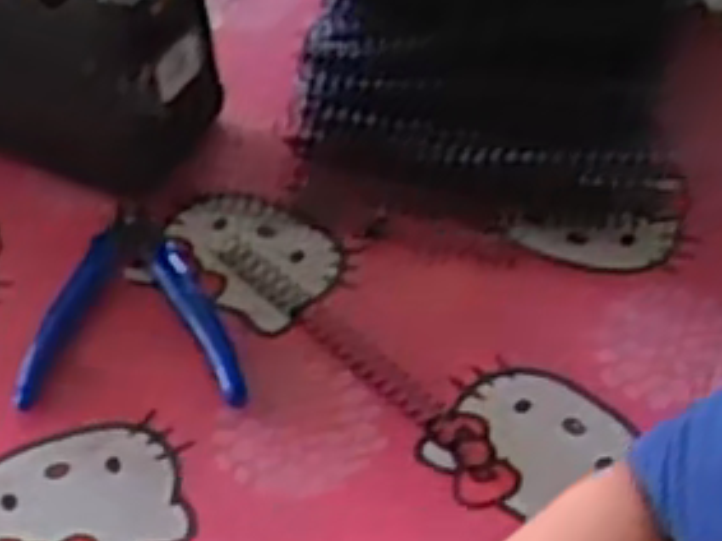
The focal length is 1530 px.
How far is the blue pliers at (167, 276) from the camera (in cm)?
61.1
